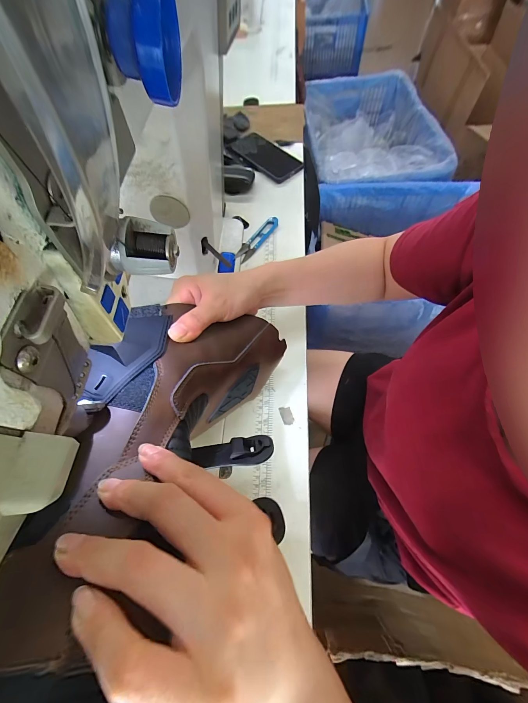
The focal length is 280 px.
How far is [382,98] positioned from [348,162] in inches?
29.42

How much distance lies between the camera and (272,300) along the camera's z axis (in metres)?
0.332

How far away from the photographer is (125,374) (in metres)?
0.216

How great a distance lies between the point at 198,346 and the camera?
0.848 feet

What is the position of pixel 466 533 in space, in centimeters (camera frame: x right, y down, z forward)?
(14.4, 13.0, 20.0)

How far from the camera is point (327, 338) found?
2.685 ft

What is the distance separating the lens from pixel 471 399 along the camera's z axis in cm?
22.7

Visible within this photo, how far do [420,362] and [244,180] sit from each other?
51.4 cm

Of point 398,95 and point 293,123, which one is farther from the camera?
point 398,95

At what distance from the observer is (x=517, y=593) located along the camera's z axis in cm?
16.9

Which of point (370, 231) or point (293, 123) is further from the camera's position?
point (370, 231)

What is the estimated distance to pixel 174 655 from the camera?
0.338ft

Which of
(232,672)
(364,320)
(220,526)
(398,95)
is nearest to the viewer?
(232,672)

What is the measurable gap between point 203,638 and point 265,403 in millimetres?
295

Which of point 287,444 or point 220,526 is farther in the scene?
point 287,444

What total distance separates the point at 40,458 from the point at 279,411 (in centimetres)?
32.4

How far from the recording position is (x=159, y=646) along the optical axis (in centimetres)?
10.3

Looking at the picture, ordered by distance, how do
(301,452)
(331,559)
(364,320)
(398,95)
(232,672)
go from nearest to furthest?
(232,672) < (301,452) < (331,559) < (364,320) < (398,95)

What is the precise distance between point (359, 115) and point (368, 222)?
814 mm

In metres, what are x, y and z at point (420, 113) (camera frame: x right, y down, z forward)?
(0.629, -0.957, 1.125)

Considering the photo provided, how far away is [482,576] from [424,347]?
0.183 m

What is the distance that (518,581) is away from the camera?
169 millimetres

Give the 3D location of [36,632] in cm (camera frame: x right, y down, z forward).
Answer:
(-9.0, 11.1, 11.0)
